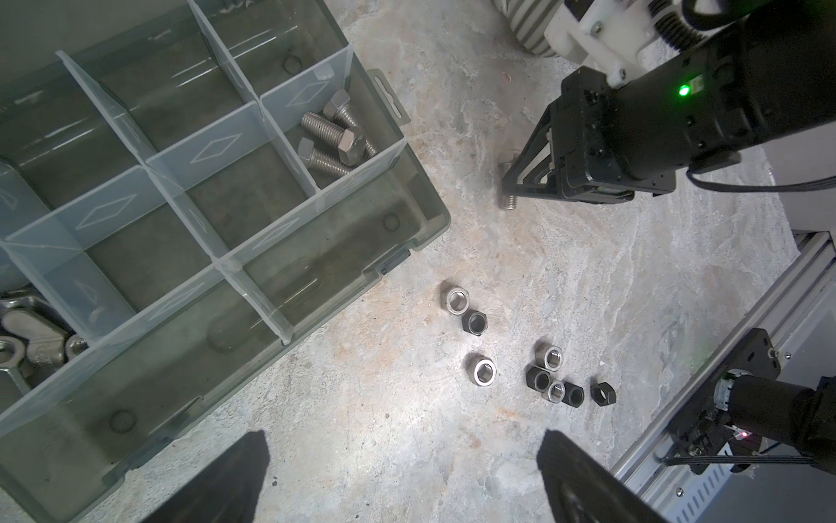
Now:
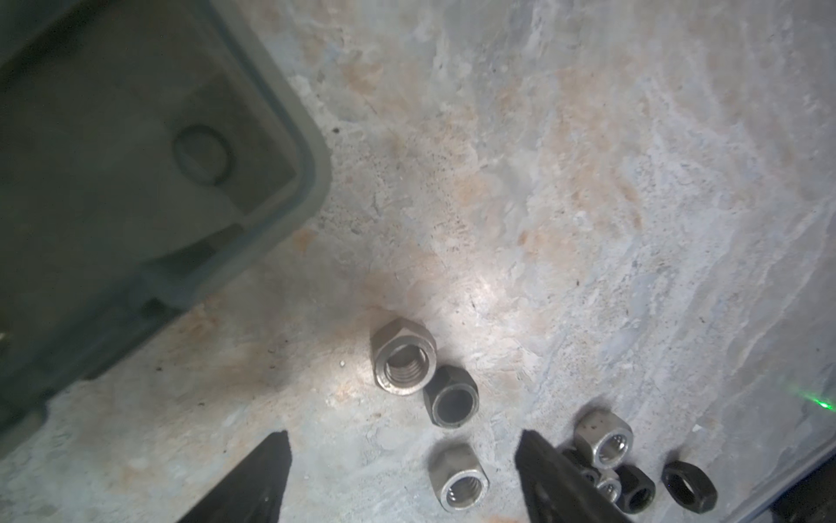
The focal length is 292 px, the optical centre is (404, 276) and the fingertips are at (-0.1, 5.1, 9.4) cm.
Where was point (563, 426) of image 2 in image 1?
[529, 351]
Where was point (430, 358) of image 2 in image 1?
[467, 301]
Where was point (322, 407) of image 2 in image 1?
[420, 325]
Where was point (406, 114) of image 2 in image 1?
[453, 210]
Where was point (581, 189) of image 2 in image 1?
[517, 237]
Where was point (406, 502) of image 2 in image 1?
[456, 388]
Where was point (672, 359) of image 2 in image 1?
[576, 318]
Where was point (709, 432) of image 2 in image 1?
[610, 366]
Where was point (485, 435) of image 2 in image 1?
[491, 351]
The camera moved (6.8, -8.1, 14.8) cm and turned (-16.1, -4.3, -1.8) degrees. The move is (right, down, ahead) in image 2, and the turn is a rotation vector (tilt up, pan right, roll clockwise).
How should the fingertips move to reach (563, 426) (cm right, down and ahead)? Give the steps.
In image 1: (529, 351)
Lens distortion: small
Corrected for the turn = (529, 351) rotated by (16.1, 4.3, 1.8) degrees = (550, 273)
Disparity in y = 273 - 426 = -153 px
Pixels from centre = 273 - 276 = -3 px
Depth = (focal length × move down - pixels from centre × move ahead) / disparity = (292 × (-8.1) - (-3) × 14.8) / (-153) = (-2365.2 - (-44.4)) / (-153) = -2320.8 / (-153) = 15.2 cm
Right of the camera ≈ 8.3 cm
Down from the camera ≈ 7.2 cm
From the fingertips = (right, down, depth) - fingertips = (8.3, 7.2, 15.2) - (-0.1, 5.1, 9.4) = (8.4, 2.1, 5.8) cm
Would closing now pinch that exact spot? no
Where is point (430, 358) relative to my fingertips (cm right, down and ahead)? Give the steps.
In image 1: (467, 301)
Lens distortion: small
Corrected for the turn = (467, 301) rotated by (16.1, 4.3, 1.8) degrees = (492, 220)
Disparity in y = 220 - 358 = -138 px
Pixels from centre = 220 - 276 = -56 px
Depth = (focal length × move down - pixels from centre × move ahead) / disparity = (292 × (-8.1) - (-56) × 14.8) / (-138) = (-2365.2 - (-828.8)) / (-138) = -1536.4 / (-138) = 11.1 cm
Right of the camera ≈ 1.0 cm
Down from the camera ≈ 2.9 cm
From the fingertips = (right, down, depth) - fingertips = (1.0, 2.9, 11.1) - (-0.1, 5.1, 9.4) = (1.1, -2.2, 1.7) cm
Would closing now pinch that exact spot? no
